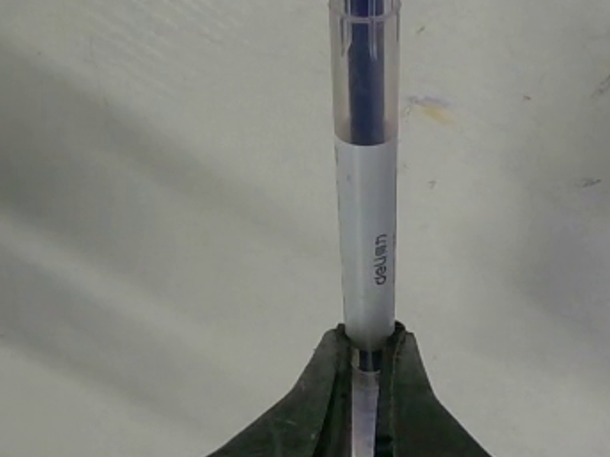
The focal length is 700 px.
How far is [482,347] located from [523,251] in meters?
0.043

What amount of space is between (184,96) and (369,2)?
123 mm

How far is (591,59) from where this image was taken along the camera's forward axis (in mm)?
158

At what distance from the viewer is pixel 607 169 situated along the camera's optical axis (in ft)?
0.565

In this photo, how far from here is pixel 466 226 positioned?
198 mm

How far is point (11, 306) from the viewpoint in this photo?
0.299m

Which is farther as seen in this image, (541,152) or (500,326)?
(500,326)

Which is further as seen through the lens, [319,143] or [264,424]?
[319,143]

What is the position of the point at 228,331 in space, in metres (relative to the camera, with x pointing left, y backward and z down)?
(0.028, -0.262, 0.038)

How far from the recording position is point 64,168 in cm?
24.0

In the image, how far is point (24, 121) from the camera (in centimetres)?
23.4

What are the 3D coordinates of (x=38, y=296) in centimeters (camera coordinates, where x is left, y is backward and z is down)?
(10.4, -28.8, 2.7)

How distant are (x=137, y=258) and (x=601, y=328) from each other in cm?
15.8

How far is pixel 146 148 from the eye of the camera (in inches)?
8.78

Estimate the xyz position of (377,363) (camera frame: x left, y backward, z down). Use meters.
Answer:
(-0.013, -0.125, 0.024)

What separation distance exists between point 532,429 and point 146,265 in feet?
0.487

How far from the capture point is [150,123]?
0.710ft

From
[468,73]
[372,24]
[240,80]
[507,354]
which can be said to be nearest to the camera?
[372,24]

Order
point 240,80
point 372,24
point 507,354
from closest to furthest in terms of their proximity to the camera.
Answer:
point 372,24, point 240,80, point 507,354

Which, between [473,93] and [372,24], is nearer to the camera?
[372,24]

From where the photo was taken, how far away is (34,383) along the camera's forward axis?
1.086 ft

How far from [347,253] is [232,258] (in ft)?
0.398

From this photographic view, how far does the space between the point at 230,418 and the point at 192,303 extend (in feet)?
0.213
